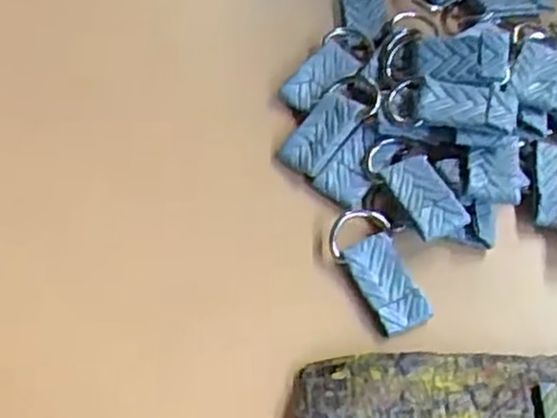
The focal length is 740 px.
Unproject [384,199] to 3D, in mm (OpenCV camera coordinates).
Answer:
(42, -4, 294)

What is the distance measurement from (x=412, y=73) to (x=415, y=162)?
0.041 m

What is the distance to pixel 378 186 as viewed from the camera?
29.3 centimetres

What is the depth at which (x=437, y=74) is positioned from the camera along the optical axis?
0.984 feet

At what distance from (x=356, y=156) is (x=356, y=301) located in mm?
61

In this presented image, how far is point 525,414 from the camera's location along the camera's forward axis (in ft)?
0.806

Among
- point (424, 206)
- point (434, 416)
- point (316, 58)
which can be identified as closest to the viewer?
point (434, 416)

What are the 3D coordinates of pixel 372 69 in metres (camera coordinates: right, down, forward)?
(0.040, -0.060, 0.318)

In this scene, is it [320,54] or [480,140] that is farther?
[320,54]

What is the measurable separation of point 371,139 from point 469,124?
0.128 feet

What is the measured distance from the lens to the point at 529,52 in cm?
31.7

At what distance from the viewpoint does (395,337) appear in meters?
0.263

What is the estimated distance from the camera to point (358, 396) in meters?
0.244

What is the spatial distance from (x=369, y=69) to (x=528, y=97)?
66 mm

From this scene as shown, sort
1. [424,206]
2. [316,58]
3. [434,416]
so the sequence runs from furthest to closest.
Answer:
[316,58], [424,206], [434,416]

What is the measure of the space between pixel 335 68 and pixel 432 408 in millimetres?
150

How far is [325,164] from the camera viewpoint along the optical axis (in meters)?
0.296

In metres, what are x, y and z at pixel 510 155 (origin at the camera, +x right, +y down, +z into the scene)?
(0.090, -0.021, 0.286)

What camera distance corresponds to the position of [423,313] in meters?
0.267

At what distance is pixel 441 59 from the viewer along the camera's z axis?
0.302 m

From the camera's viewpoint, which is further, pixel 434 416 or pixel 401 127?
pixel 401 127

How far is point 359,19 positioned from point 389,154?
75 mm

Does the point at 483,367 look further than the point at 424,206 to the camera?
No
